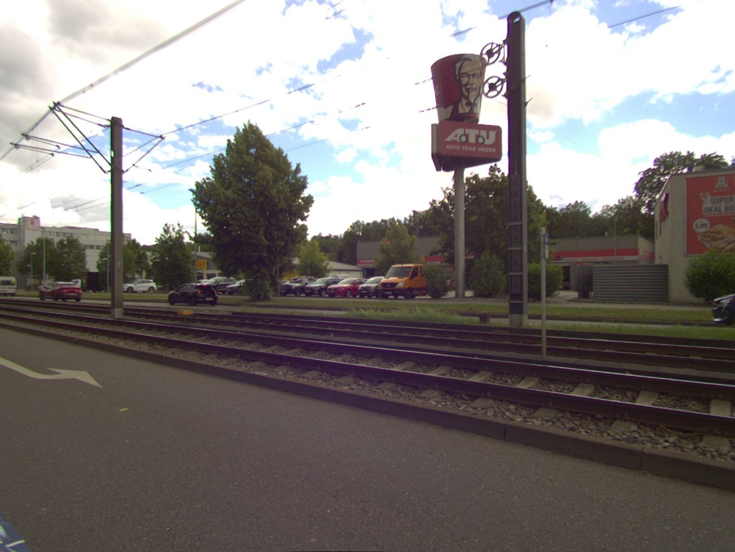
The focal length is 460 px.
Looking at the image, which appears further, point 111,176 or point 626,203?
point 626,203

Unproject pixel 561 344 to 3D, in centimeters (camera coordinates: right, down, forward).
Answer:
(390, 134, 951)

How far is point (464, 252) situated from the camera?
95.7 ft

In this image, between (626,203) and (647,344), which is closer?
(647,344)

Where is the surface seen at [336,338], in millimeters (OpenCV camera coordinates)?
(-706, 1336, 10050)

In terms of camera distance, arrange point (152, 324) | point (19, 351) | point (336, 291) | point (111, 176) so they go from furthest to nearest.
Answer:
1. point (336, 291)
2. point (111, 176)
3. point (152, 324)
4. point (19, 351)

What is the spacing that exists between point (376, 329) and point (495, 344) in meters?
4.17

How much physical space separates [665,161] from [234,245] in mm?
70015

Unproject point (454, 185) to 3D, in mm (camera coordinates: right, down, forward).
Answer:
(6182, -6288, 33246)

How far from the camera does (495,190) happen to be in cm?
3076

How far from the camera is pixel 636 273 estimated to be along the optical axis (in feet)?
92.0

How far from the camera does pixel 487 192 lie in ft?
102

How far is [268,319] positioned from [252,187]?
14.3 metres

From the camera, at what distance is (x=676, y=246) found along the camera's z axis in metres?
25.5

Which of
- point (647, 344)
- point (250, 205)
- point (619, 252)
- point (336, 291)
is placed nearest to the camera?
point (647, 344)

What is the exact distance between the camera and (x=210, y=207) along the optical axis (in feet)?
90.8

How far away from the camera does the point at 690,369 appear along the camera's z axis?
7014 millimetres

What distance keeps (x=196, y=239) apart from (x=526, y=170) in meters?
23.8

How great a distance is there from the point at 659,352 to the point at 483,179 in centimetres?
2488

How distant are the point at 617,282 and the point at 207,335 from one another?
25.7m

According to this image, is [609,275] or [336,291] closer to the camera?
[609,275]

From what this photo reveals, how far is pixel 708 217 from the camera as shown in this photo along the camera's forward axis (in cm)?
2486

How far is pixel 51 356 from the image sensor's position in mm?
9045
